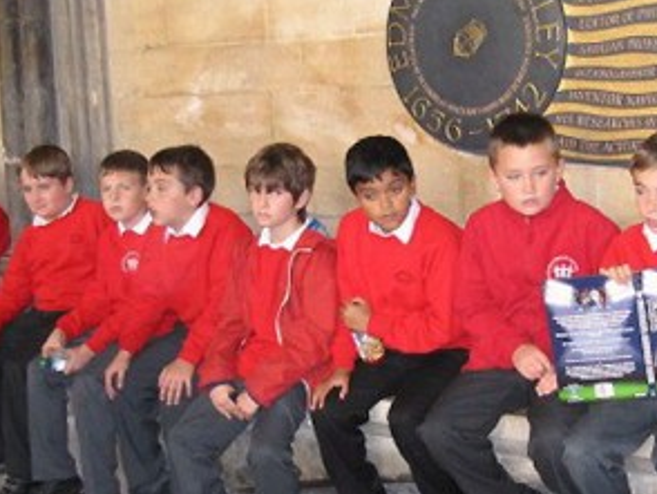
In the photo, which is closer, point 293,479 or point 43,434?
point 293,479

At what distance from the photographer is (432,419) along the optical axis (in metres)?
4.18

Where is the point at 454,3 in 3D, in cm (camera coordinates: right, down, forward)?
(47, -90, 514)

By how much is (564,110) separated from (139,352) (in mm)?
1764

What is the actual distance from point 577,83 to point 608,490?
1609mm

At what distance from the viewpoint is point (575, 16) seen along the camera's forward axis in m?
4.83

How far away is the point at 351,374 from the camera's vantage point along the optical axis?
4569 millimetres

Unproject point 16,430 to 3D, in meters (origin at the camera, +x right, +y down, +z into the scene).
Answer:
(-1.22, 0.72, 5.49)

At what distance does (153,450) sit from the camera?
5061 millimetres

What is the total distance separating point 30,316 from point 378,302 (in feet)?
6.02

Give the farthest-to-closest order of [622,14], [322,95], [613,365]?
[322,95] > [622,14] > [613,365]

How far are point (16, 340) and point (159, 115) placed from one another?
1239 millimetres

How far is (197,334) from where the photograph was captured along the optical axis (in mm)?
4866

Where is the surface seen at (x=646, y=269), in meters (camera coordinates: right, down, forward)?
(0.91, 0.06, 3.91)

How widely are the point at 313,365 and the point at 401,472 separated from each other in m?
0.46

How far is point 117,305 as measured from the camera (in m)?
5.26

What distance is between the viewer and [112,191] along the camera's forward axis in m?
5.30

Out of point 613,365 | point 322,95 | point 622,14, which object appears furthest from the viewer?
point 322,95

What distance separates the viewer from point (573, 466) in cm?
389

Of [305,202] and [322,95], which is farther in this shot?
[322,95]

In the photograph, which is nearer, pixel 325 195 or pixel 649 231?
pixel 649 231

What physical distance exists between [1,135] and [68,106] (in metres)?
0.55

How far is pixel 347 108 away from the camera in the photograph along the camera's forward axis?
219 inches
